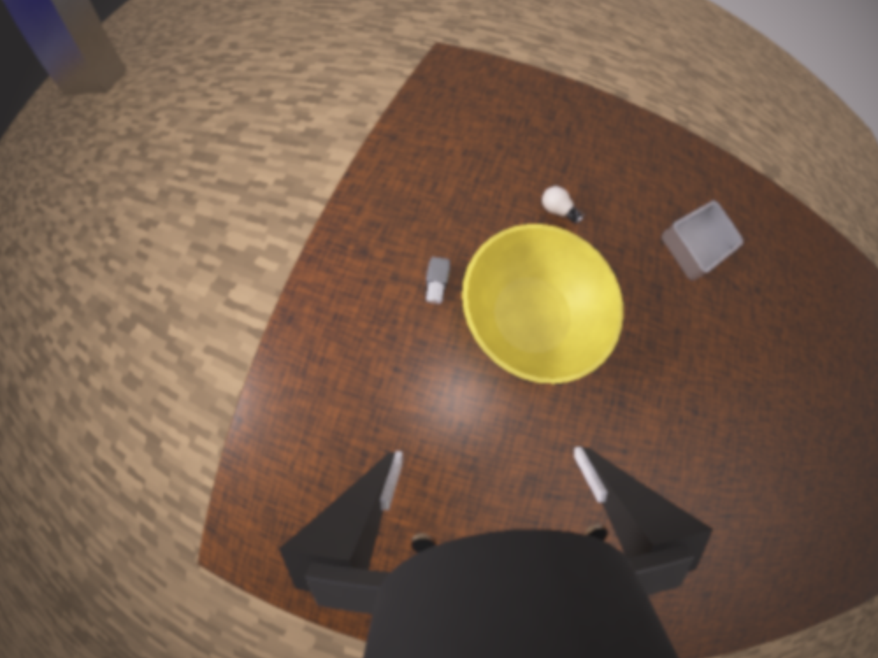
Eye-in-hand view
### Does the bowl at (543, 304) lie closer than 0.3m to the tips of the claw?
Yes

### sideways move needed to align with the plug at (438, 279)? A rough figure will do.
Left 0.03m

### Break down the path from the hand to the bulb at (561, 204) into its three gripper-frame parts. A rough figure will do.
Right 0.08m; up 0.12m; forward 0.21m

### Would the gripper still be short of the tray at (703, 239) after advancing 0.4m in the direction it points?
No

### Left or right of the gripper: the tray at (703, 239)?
Right

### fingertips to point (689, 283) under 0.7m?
Yes

